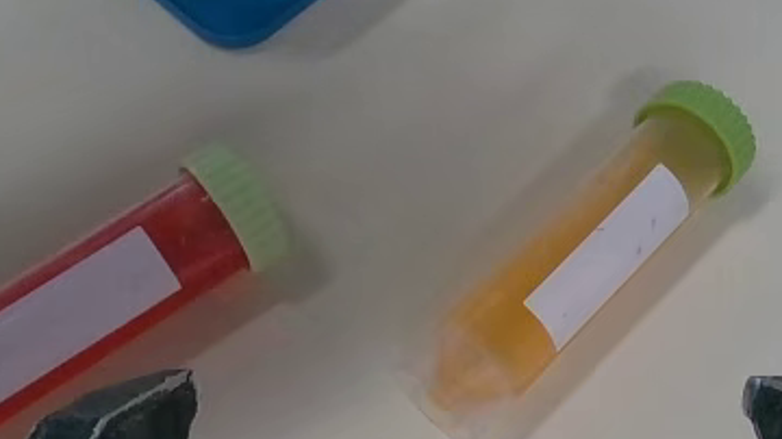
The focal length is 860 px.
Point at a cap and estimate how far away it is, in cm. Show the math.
Pixel: (226, 177)
Endpoints: (204, 148), (280, 260)
Size in pixels = √((280 - 204)² + (260 - 148)²) = 135 px
Real size ≈ 3.7 cm
Depth = focal length · real size / size in pixels = 860 · 3.7 / 135 = 23.6 cm
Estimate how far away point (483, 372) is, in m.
0.22
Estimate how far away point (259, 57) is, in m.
0.27
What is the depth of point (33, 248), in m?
0.23
